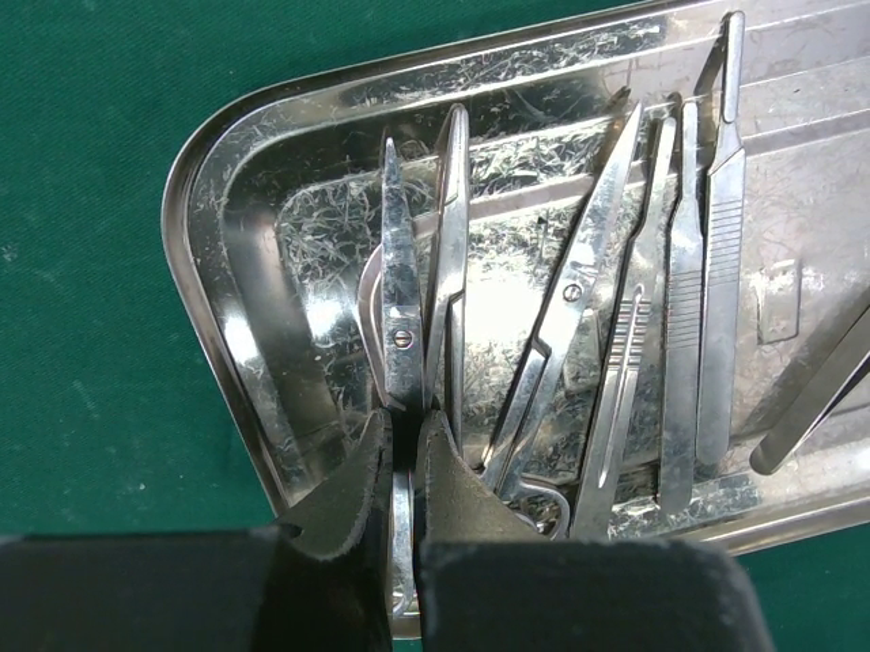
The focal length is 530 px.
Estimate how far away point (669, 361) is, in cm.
15.3
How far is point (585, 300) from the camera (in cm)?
14.3
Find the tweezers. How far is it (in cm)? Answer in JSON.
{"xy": [612, 420], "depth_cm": 15.7}
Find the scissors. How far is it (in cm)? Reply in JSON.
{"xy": [415, 336], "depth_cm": 13.2}
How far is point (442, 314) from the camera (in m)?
0.136
